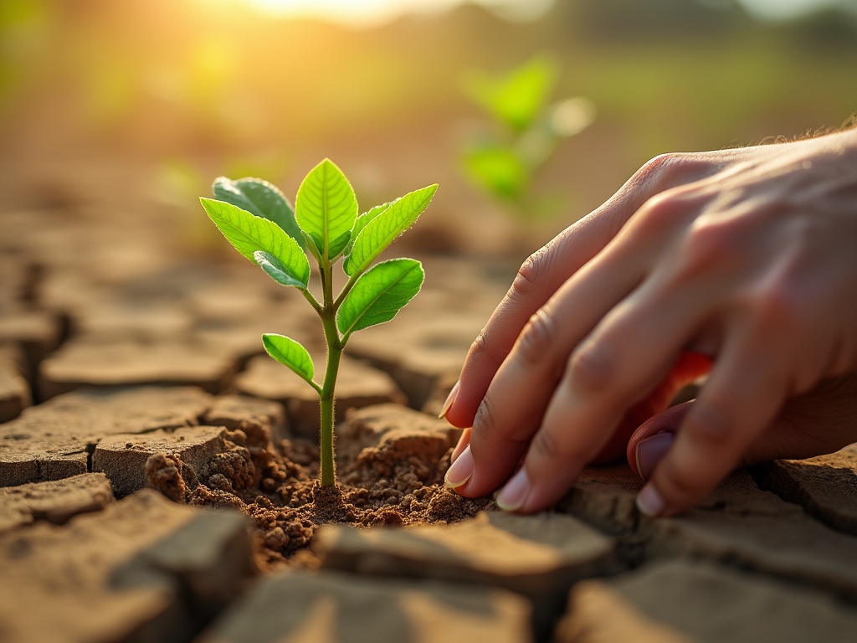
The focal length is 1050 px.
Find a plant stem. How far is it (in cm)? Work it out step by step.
Pixel: (329, 383)
Endpoints: (327, 486), (329, 265)
Size in pixels = sqrt((329 - 327)**2 + (486 - 265)**2) = 221 px
True size ~ 6.4 cm
Distance = focal length * true size / size in pixels = 1050 * 6.4 / 221 = 30.4 cm
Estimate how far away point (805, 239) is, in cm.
25.7
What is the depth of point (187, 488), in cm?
30.8
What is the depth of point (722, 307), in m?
0.253
